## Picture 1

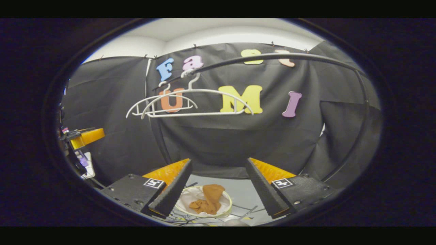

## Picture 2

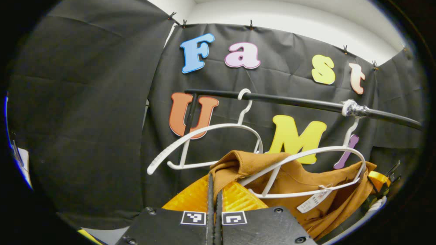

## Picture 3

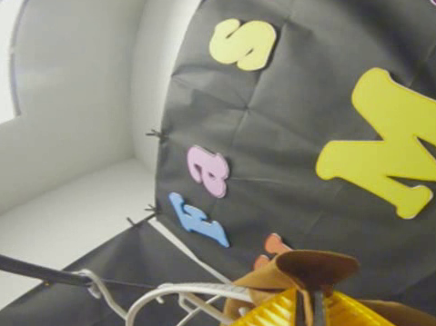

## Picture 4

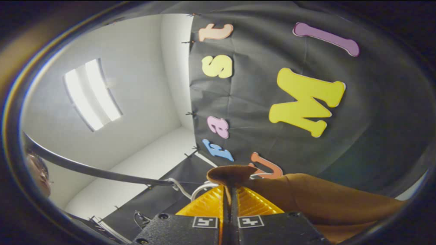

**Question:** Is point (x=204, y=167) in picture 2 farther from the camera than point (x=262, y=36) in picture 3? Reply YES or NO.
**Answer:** YES

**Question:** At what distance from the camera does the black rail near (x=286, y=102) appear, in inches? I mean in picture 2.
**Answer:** around 8.8 inches

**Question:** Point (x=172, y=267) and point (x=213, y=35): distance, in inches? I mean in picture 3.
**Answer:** around 42.5 inches

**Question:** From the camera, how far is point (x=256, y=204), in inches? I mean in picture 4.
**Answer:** around 3.2 inches

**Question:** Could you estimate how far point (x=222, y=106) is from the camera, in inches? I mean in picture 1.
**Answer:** around 32.7 inches

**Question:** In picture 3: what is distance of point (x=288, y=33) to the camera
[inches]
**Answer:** around 21.2 inches

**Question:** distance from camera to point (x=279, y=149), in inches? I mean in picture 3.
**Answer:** around 26.8 inches

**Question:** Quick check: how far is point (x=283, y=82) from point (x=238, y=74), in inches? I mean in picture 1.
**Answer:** around 14.6 inches

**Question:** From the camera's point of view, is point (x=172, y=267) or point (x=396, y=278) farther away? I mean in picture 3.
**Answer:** point (x=172, y=267)

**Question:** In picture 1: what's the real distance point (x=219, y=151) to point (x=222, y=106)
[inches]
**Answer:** around 20.4 inches

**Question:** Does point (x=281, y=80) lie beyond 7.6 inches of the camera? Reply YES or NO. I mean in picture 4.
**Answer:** YES

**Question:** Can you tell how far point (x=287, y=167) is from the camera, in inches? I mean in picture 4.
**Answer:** around 26.4 inches

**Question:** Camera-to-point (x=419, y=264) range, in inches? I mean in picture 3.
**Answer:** around 19.7 inches

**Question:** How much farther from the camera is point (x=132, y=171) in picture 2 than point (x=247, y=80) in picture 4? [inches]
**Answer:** 5.7 inches

